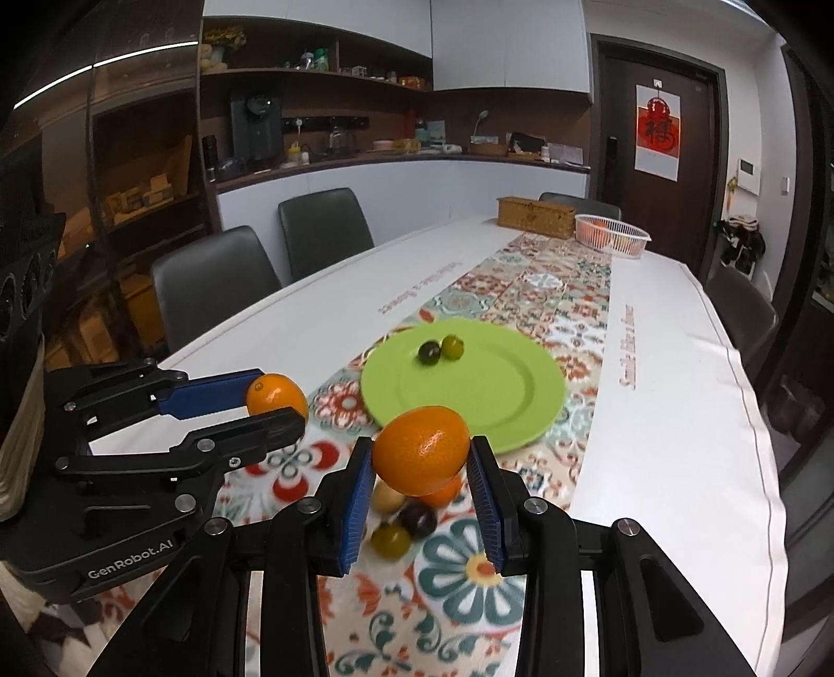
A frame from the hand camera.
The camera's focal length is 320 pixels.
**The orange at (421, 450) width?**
Approximately 37 millimeters.

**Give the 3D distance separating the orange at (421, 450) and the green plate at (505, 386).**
257 millimeters or so.

